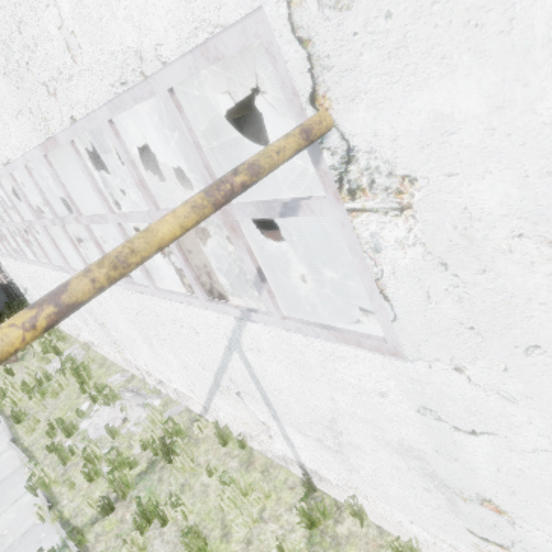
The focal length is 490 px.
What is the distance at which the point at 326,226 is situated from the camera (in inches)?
482

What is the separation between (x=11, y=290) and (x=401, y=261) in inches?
835

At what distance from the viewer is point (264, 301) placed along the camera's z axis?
14.9 ft

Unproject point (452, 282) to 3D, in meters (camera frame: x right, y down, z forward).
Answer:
(0.95, 0.03, 2.87)

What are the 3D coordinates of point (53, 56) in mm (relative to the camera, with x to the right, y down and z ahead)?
(-2228, -2203, 4480)

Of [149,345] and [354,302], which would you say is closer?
[149,345]

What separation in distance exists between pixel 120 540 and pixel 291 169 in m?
7.88

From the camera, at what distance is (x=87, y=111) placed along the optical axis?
468 centimetres

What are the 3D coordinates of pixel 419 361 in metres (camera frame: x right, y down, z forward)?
(0.93, 0.57, 3.50)

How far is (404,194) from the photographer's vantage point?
272cm

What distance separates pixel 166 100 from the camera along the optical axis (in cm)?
371

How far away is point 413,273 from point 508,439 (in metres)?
1.25

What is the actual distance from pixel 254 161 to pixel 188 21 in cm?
127

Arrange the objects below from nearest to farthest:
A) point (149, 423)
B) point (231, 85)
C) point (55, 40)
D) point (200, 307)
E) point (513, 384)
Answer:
point (513, 384) < point (55, 40) < point (200, 307) < point (231, 85) < point (149, 423)

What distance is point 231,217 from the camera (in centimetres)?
409

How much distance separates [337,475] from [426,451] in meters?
1.88

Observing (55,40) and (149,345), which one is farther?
(149,345)

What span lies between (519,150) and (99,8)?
3130mm

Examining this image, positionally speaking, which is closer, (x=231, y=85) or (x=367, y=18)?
(x=367, y=18)

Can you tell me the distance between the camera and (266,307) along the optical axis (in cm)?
461

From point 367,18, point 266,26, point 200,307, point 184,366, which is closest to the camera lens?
point 367,18

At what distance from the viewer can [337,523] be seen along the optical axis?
590 centimetres

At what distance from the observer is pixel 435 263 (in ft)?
9.40
